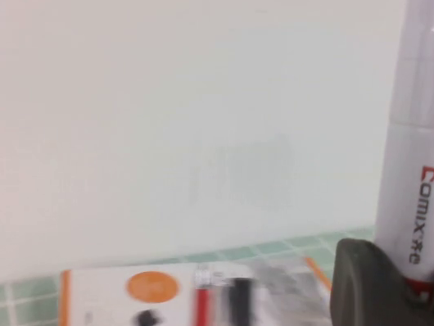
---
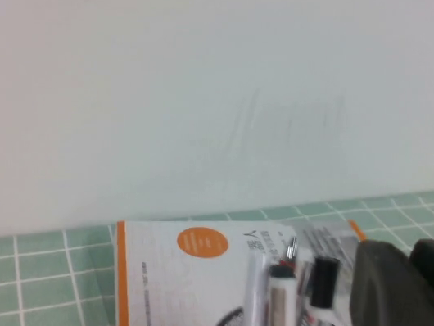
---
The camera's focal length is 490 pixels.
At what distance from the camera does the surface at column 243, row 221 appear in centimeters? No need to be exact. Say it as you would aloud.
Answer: fifty-five centimetres
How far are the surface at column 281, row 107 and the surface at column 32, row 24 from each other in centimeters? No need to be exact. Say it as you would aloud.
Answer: twenty-eight centimetres
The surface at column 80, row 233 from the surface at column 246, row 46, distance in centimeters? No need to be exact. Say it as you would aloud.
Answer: twenty-eight centimetres
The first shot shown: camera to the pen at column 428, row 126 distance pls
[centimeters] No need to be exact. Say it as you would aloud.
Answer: ten centimetres
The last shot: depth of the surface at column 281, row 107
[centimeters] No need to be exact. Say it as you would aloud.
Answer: fifty-seven centimetres
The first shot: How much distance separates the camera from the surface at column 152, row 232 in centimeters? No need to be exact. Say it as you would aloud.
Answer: fifty-six centimetres
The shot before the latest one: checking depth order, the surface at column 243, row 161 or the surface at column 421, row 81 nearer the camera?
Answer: the surface at column 421, row 81
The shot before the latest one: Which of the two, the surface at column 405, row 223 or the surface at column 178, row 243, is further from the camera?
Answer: the surface at column 178, row 243
